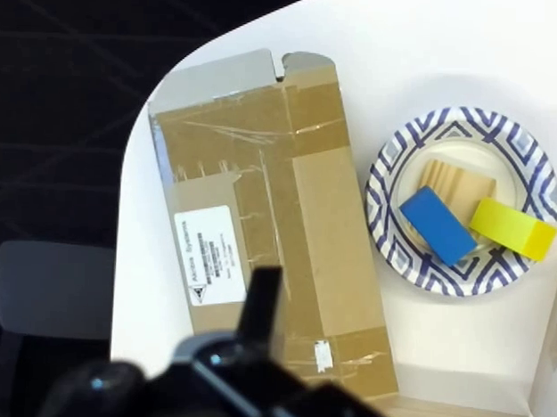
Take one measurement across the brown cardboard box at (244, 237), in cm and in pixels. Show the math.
Actual size: about 15.3 cm
Endpoints: (180, 251), (362, 214)
Apparent size = sqrt((362 - 180)^2 + (251 - 214)^2) = 186 px
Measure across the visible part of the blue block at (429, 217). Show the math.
Actual size: about 6.3 cm
Endpoints: (412, 196), (462, 256)
Apparent size = sqrt((462 - 412)^2 + (256 - 196)^2) = 78 px
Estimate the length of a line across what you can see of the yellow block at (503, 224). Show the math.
Actual size: about 6.5 cm
Endpoints: (475, 212), (550, 246)
Apparent size = sqrt((550 - 475)^2 + (246 - 212)^2) = 82 px
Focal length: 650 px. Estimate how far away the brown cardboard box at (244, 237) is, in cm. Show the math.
Depth = focal length * actual size / apparent size = 650 * 15.3 / 186 = 53.5 cm
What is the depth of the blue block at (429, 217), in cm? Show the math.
Depth = focal length * actual size / apparent size = 650 * 6.3 / 78 = 52.5 cm
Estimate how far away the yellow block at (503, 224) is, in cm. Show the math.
Depth = focal length * actual size / apparent size = 650 * 6.5 / 82 = 51.5 cm
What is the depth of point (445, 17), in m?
0.541
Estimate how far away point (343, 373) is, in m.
0.500
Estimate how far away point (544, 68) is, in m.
0.539
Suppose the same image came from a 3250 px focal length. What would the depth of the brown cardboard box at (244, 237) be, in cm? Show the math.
Depth = focal length * actual size / apparent size = 3250 * 15.3 / 186 = 267.3 cm
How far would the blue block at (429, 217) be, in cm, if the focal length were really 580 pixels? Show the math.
Depth = focal length * actual size / apparent size = 580 * 6.3 / 78 = 46.8 cm
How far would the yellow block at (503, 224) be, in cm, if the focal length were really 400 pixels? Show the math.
Depth = focal length * actual size / apparent size = 400 * 6.5 / 82 = 31.7 cm
